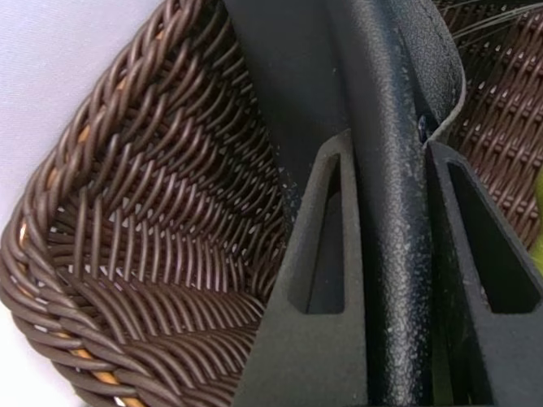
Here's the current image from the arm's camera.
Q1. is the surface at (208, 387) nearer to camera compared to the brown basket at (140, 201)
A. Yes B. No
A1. A

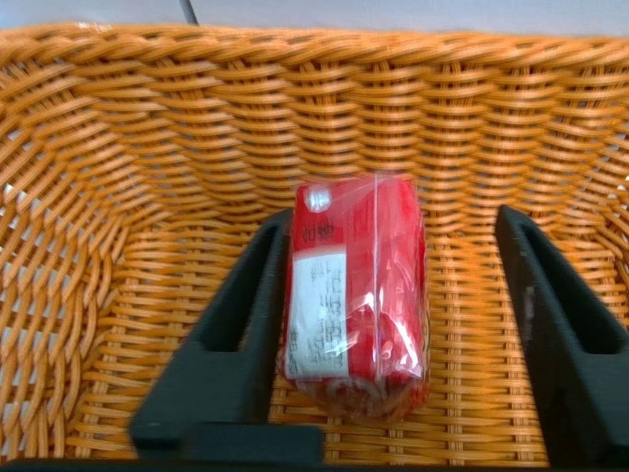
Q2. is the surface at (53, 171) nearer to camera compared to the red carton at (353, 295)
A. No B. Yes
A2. A

